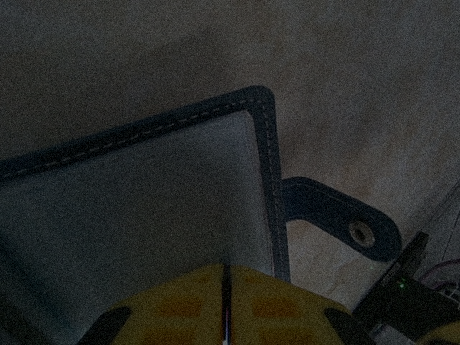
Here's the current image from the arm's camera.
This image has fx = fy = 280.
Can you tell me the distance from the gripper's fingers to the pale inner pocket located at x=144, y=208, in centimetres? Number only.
3.9

